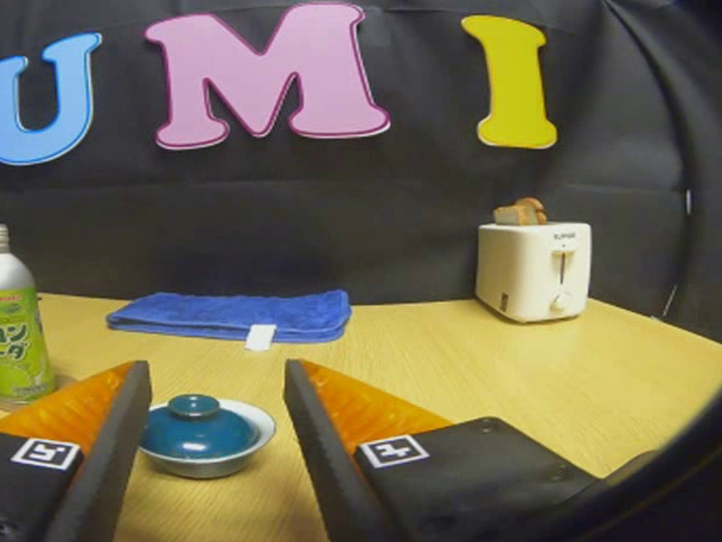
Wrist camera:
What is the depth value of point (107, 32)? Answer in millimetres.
About 361 mm.
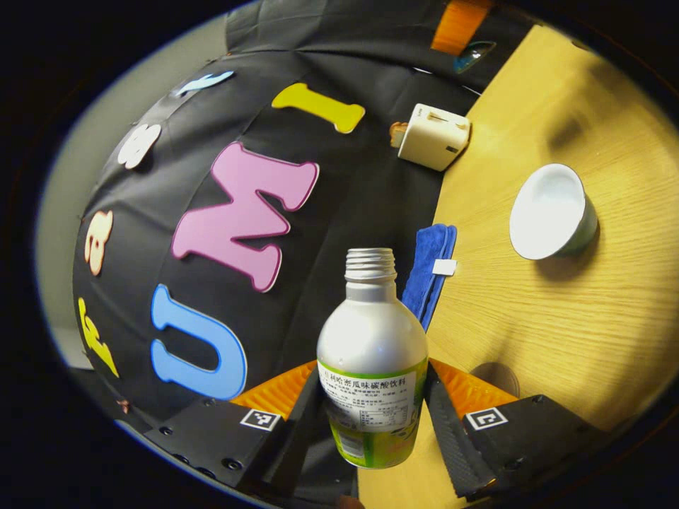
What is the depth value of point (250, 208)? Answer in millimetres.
About 487 mm.
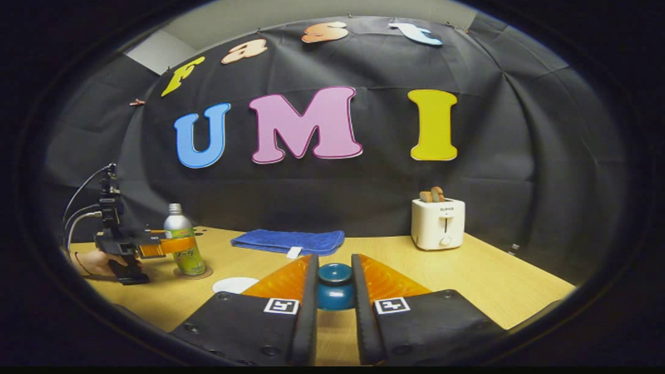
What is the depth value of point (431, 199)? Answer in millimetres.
About 442 mm.
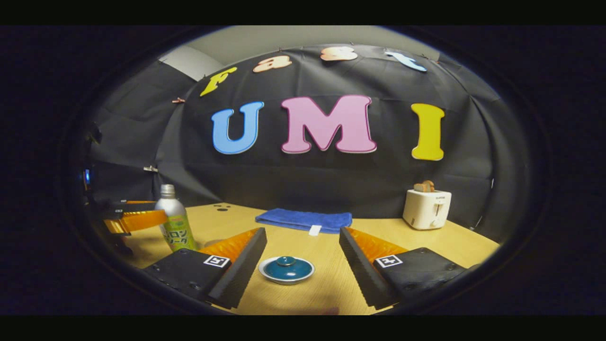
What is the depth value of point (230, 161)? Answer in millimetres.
About 652 mm.
